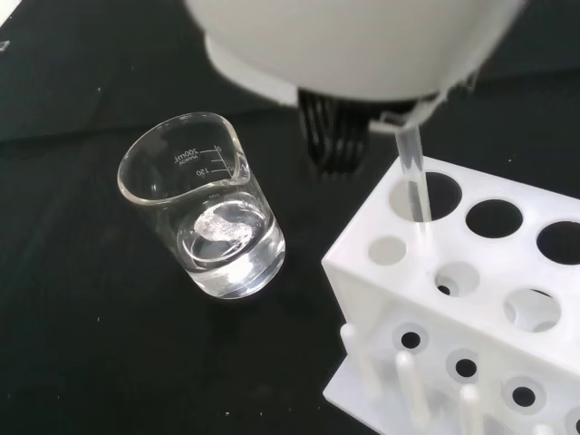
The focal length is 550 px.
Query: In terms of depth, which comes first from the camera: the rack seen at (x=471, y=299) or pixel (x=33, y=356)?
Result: The rack seen at (x=471, y=299).
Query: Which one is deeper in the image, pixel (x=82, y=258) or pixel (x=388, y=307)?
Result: Pixel (x=82, y=258).
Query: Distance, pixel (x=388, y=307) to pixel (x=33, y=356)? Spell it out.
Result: Twenty-three centimetres.
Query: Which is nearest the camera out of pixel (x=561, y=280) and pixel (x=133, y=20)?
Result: Pixel (x=561, y=280).
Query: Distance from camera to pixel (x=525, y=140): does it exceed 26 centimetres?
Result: Yes.
